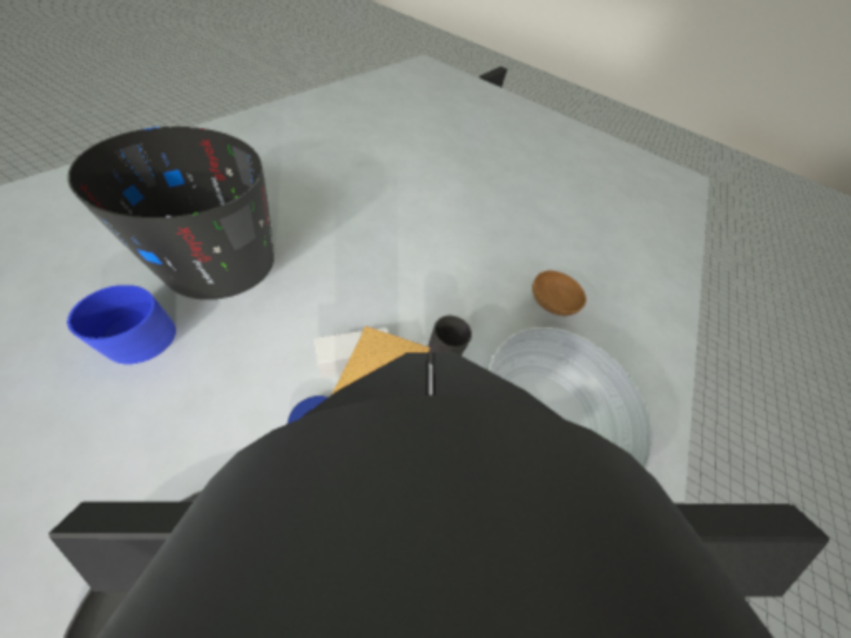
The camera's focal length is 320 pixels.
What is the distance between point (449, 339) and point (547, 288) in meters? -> 0.242m
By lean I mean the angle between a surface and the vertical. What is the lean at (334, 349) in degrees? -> 89 degrees
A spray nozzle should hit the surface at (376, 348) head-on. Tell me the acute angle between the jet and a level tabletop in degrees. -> 90 degrees
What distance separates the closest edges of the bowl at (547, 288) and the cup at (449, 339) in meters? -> 0.174m
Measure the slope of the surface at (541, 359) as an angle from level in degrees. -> 46 degrees
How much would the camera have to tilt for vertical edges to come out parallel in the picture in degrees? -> 54 degrees
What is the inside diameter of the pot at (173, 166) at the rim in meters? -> 0.191m
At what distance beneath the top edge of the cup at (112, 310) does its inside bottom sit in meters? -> 0.052m
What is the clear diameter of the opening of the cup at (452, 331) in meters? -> 0.048m
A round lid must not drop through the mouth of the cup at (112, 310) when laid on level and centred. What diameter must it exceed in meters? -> 0.075m
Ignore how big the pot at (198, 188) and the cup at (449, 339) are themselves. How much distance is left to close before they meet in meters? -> 0.269m
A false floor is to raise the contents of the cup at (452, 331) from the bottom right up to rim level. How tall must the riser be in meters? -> 0.068m
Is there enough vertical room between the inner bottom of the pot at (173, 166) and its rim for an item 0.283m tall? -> No
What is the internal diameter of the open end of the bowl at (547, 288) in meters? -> 0.091m
